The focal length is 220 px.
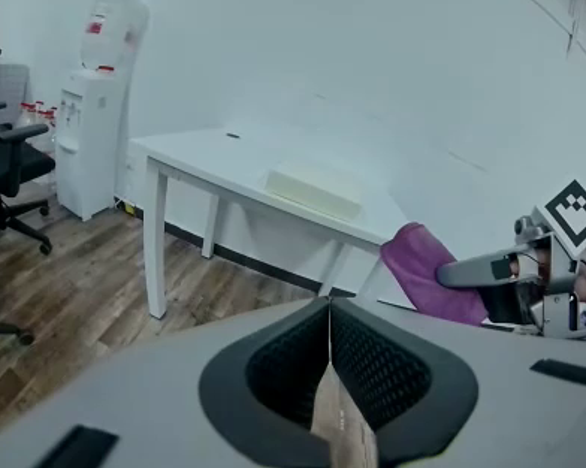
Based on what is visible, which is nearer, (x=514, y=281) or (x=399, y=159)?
(x=514, y=281)

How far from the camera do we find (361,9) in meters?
0.711

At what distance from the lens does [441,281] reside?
0.220 m

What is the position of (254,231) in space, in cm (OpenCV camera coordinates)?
(-22.2, -1.5, 133.0)

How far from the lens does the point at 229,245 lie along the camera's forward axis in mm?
1409

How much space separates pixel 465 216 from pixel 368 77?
0.957m

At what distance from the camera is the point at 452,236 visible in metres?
1.147

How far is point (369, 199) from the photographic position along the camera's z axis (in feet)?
2.715

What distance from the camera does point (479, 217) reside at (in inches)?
41.90

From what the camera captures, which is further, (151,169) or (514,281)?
(151,169)

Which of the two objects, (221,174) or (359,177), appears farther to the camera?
(359,177)

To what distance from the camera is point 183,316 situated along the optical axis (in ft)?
3.426

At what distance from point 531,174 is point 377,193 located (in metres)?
1.061

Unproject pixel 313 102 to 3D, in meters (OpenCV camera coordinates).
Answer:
(0.083, -0.630, 0.963)

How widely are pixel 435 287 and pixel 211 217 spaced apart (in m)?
1.238

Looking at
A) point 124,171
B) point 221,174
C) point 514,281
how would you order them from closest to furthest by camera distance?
point 514,281
point 221,174
point 124,171

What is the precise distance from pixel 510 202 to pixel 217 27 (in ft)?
6.441

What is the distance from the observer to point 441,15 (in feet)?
2.070

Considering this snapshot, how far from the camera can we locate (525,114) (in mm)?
742

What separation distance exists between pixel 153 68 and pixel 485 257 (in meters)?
1.619

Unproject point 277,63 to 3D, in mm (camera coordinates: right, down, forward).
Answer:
(-103, -813, 904)

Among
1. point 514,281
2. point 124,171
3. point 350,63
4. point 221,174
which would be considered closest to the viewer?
point 514,281

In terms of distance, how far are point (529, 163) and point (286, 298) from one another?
1.697 metres
